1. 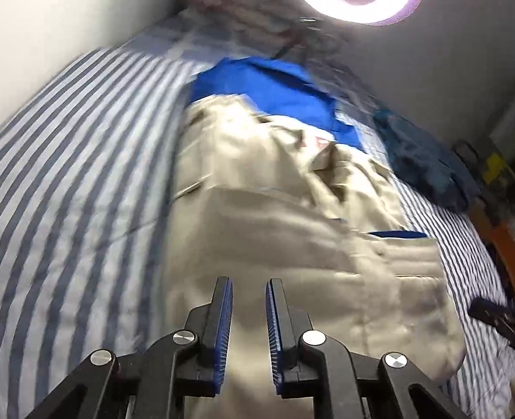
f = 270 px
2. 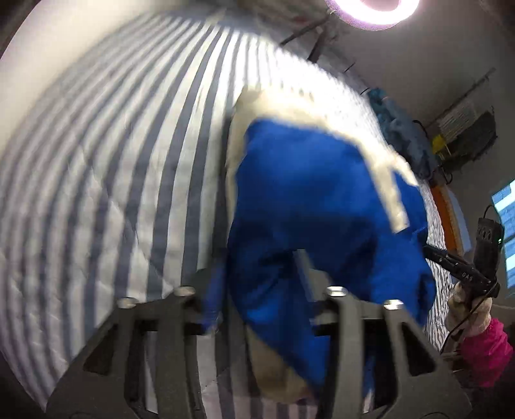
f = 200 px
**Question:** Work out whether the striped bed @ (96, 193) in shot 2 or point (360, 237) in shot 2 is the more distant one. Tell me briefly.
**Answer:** That would be point (360, 237) in shot 2.

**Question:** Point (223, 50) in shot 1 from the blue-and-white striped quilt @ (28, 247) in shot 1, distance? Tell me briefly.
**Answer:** About 73.9 centimeters.

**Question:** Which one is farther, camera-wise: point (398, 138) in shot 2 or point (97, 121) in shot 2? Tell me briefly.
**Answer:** point (398, 138) in shot 2

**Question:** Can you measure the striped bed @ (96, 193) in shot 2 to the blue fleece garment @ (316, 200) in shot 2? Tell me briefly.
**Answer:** Best guess: 14.4 centimeters.

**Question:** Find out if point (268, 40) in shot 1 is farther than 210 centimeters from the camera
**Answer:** no

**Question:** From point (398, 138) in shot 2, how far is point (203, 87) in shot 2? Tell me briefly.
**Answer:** Best guess: 47.3 centimeters.

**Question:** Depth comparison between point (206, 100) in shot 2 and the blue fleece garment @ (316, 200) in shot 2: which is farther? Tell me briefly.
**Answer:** That would be point (206, 100) in shot 2.

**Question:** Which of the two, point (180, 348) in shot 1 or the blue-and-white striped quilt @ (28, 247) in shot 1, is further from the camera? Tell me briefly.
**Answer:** I'd go with the blue-and-white striped quilt @ (28, 247) in shot 1.

